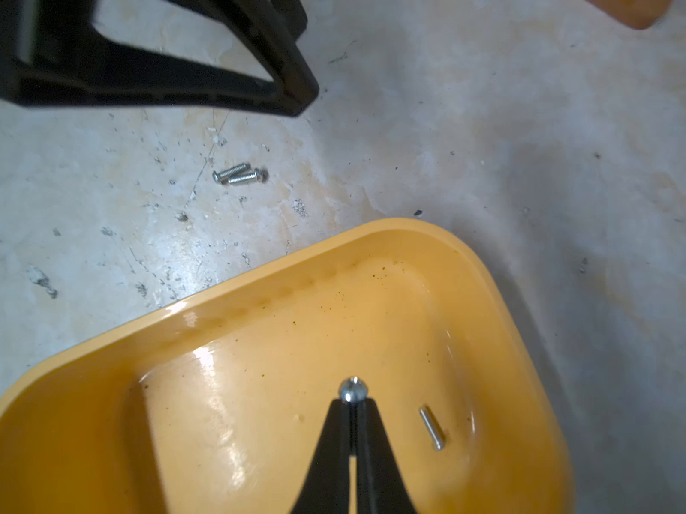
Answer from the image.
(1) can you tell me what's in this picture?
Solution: a gripper holds a screw above a yellow-orange plastic tray with another screw inside, while a couple more screws lie on the scuffed grey surface near a black object.
(2) Out of the yellow tray @ (368, 235) and pixel (46, 255), which is closer in? Format: JSON
Solution: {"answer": "yellow tray @ (368, 235)"}
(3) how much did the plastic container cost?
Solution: i can't tell what it cost from a photo.
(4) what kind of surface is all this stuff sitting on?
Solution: it's a worn, greyish surface with scuffs, stains and dark specks on it.
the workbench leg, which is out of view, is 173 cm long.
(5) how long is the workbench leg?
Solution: 173 cm
(6) If I'm looking through this camera, how far away is the loose screw @ (431, 428) in metres? A rough figure will do. Format: JSON
Solution: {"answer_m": 0.19}
(7) How far from the loose screw @ (431, 428) is the yellow tray @ (368, 235) in metres? A rough figure will do. Format: JSON
Solution: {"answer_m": 0.13}
(8) Which of pixel (211, 261) and pixel (334, 442) is the camera farther from? Format: JSON
Solution: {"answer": "pixel (211, 261)"}
